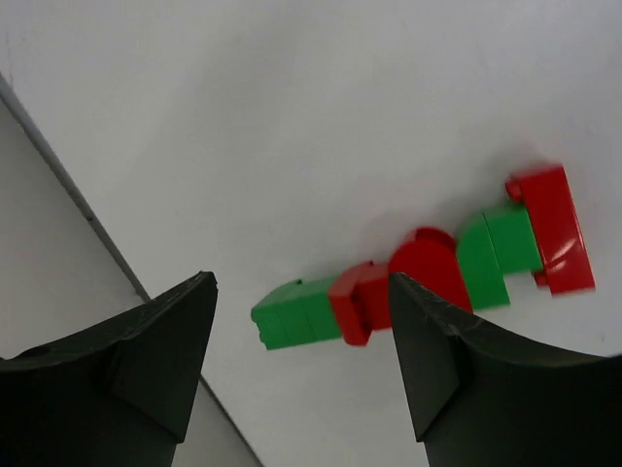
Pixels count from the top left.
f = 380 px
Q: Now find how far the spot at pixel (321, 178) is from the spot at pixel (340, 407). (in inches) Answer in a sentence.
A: It comes to 7.5 inches.
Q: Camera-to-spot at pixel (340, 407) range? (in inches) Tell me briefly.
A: Roughly 12.5 inches from the viewpoint.
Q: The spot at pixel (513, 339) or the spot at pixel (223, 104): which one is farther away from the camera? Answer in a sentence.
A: That would be the spot at pixel (223, 104).
